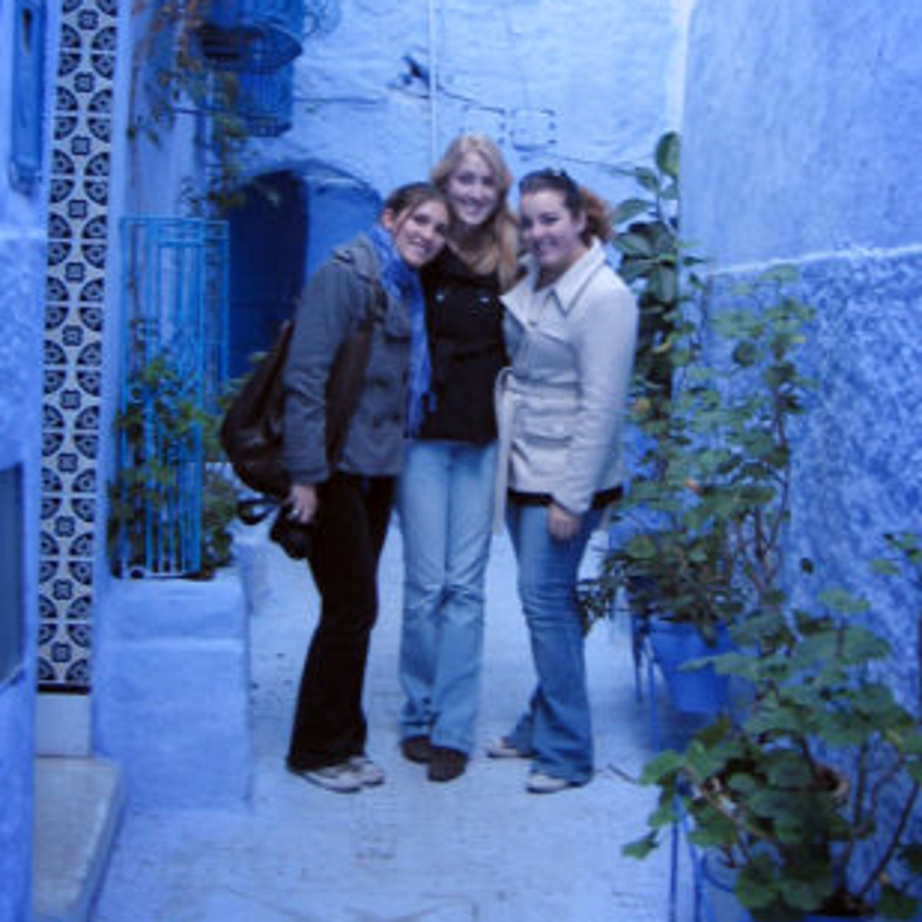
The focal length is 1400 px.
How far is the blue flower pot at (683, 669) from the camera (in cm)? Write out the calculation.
Edges: (673, 622), (706, 719)
Physical size ≈ 29.9 cm
Size in the image = √((706 - 673)² + (719 - 622)²) = 102 px
Depth = focal length × physical size / size in the image = 1400 × 29.9 / 102 = 410.4 cm
